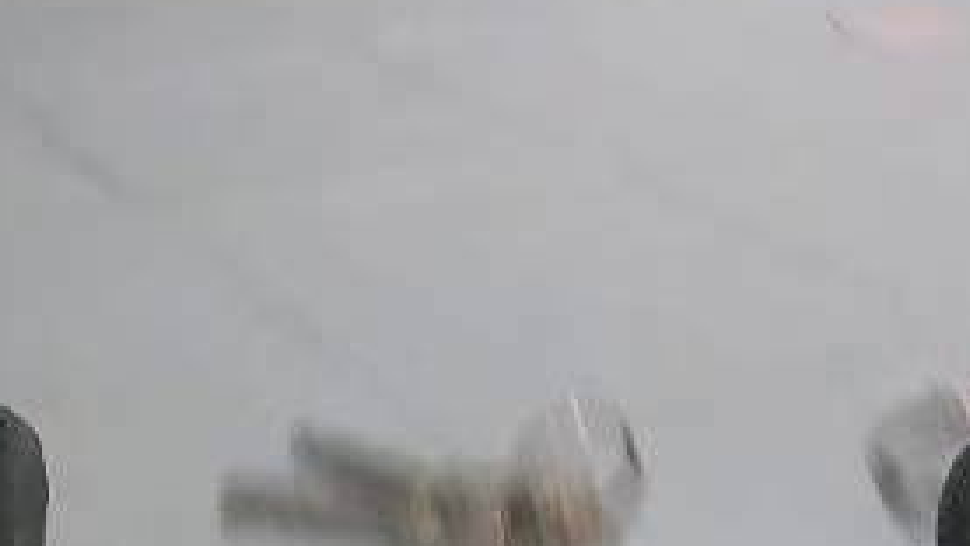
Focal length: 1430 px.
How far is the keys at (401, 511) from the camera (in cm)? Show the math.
Real size ≈ 7.2 cm
Edge pixels: (226, 528), (641, 489)
Size in pixels = √((641 − 226)² + (528 − 489)²) = 417 px
Depth = focal length × real size / size in pixels = 1430 × 7.2 / 417 = 24.7 cm
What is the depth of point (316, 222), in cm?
35.5
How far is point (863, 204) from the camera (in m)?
0.363
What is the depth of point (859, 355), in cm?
29.3
